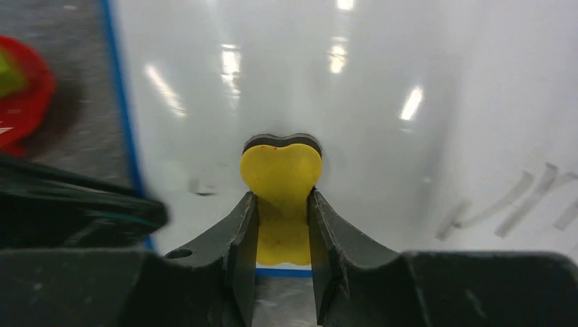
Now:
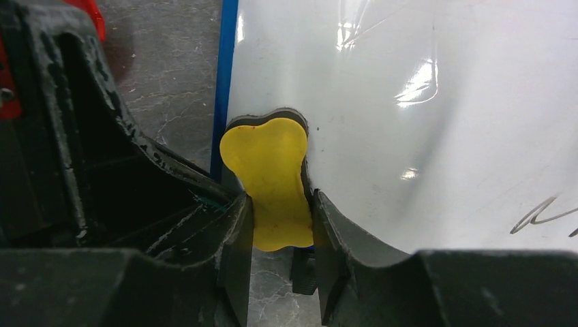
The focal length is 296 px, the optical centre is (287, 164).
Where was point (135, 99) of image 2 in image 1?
[87, 140]
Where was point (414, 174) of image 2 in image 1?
moved
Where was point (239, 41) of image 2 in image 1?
[135, 84]
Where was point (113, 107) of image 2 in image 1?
moved
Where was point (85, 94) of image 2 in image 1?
moved
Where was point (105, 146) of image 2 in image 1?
moved
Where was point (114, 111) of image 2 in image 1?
moved
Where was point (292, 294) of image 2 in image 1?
hidden
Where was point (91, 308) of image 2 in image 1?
on the gripper
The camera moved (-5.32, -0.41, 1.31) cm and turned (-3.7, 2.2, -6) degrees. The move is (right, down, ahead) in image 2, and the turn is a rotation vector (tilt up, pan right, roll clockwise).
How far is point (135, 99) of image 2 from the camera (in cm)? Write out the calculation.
Match in image 1: (87, 140)
Lens distortion: small
Without the rotation = (87, 140) rotated by (3.7, -2.2, 6) degrees = (73, 97)
Parallax in x = 73 - 135 = -62 px
Pixels from centre = 73 - 287 = -214 px
Depth = (focal length × move right - pixels from centre × move ahead) / parallax = (296 × (-5.32) - (-214) × 1.31) / (-62) = (-1574.72 - (-280.34)) / (-62) = -1294.38 / (-62) = 20.9 cm
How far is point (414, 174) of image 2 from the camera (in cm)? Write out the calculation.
Match in image 1: it moved, so can't triangulate
Depth ≈ 14.8 cm
